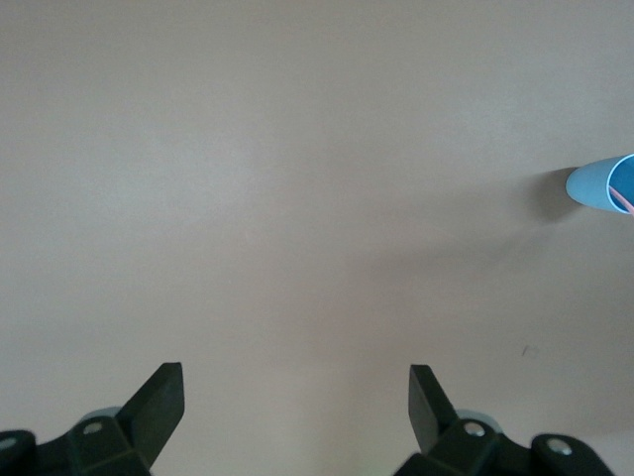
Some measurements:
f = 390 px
Prompt: What depth would a depth sensor at the camera report for the cup? Reply in plain English.
Response: 51.4 cm from the camera.

Prompt: pixel (261, 418) further than 40 cm from cam
True or false?
Response: True.

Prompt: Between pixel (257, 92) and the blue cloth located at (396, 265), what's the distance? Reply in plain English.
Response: I can't find the blue cloth in this picture.

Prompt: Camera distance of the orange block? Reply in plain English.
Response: I don't see an orange block.

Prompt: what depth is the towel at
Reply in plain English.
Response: I can't spot any towel.

Prompt: Has pixel (314, 99) got more than 100 cm of space between it and the camera? True or false?
Response: False.

